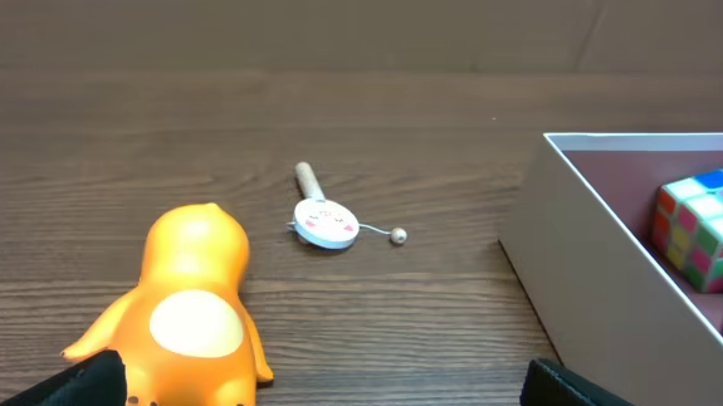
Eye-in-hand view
(1) Once the image is turned upside down by a half-turn rotation, is the orange toy at (179, 327) on the right or left of the wooden handle at (304, 174)?
Solution: right
(2) Were the orange toy at (179, 327) and the small pastel puzzle cube at (690, 221) swapped, would the camera then see the small pastel puzzle cube at (690, 221) to the right or left of the orange toy at (179, 327)?
Solution: left
(3) In a depth image where larger numbers mean farther from the camera, which would have the larger value, the orange toy at (179, 327) or the wooden handle at (304, 174)?
Solution: the wooden handle
(4) Towing the wooden handle at (304, 174) and the orange toy at (179, 327) away from the lens together, is the orange toy at (179, 327) the trailing one?
Solution: yes
(5) If the wooden handle at (304, 174) were nudged slightly to the left from the camera's view, would the wooden handle at (304, 174) and the small pastel puzzle cube at (690, 221) end up further apart or closer together?
Solution: further apart
